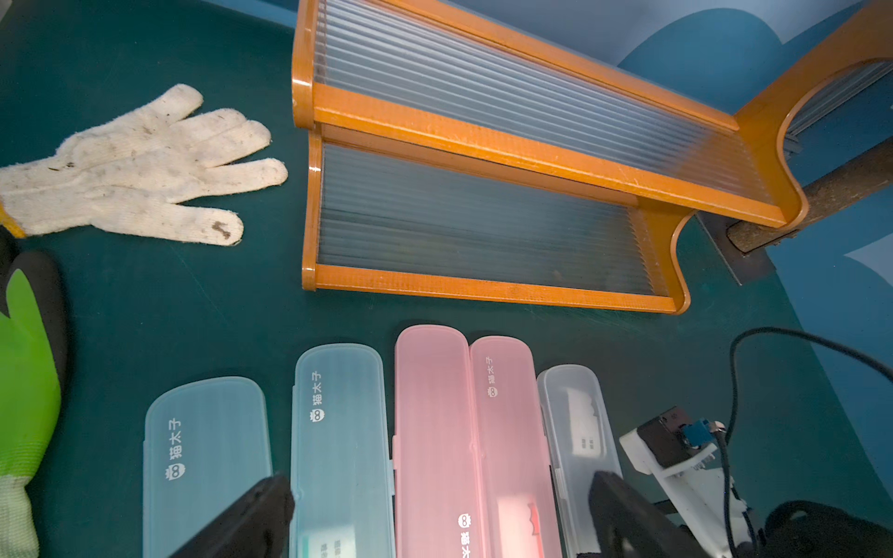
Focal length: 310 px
The pink pencil case @ (476, 504) is the target. How far do I shift sideways and vertically to align?
A. right 3.0 cm, up 18.0 cm
B. left 3.0 cm, up 18.0 cm
C. right 3.0 cm, down 18.0 cm
D. left 3.0 cm, down 18.0 cm
C
The light blue case @ (342, 468), the white glove @ (116, 179): which is nearer to the fingertips?
A. the white glove
B. the light blue case
B
Forward distance along the approach axis, fingertips to the pink pencil case @ (476, 504)?
A. 21.0 cm
B. 10.4 cm
C. 42.3 cm
D. 5.2 cm
B
